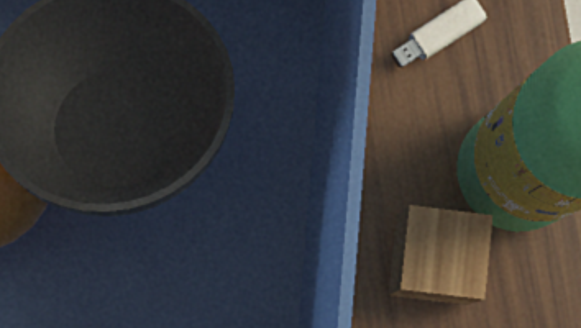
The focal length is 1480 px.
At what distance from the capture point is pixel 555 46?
0.720 meters

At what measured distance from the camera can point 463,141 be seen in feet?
2.312

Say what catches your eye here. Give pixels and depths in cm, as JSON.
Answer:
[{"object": "plug", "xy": [440, 31], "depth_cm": 70.4}, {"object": "bowl", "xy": [107, 97], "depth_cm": 63.5}, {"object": "block", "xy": [440, 255], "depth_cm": 66.0}]

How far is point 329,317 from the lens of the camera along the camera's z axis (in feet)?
1.809

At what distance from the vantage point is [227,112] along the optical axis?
59.3 cm

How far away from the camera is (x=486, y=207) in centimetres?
68.1

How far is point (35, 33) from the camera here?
62.0cm
